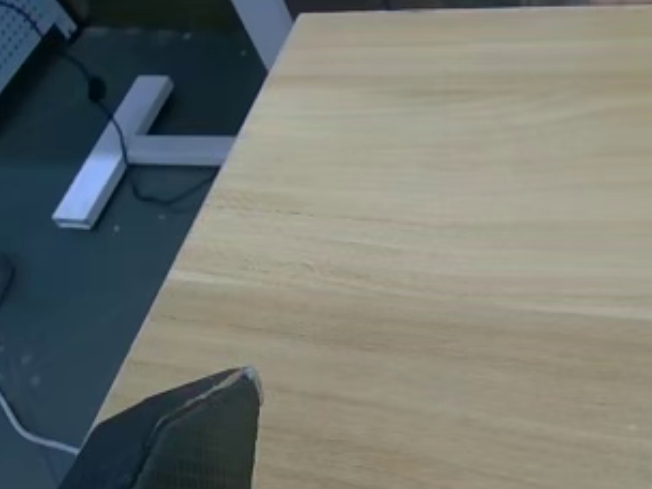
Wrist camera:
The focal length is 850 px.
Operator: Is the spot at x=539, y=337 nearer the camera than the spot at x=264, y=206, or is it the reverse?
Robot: spot at x=539, y=337
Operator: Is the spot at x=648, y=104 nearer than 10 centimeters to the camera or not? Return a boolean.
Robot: false
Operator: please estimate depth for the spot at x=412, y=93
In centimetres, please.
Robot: 27.1
